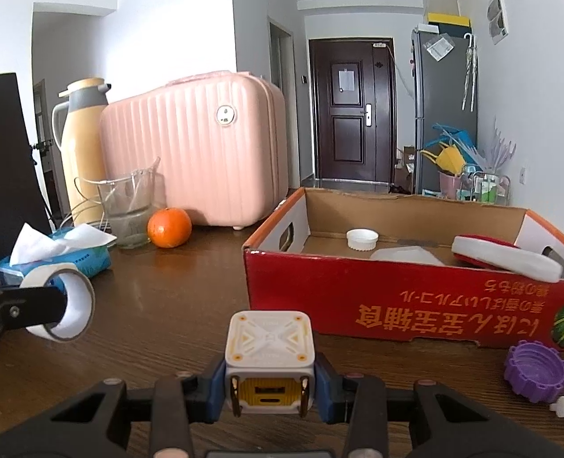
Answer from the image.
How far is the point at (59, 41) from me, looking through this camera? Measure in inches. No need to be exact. 116 in.
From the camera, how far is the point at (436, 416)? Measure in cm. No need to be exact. 6 cm.
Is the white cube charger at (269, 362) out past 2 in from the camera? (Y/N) Y.
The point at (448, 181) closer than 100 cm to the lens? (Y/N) N.
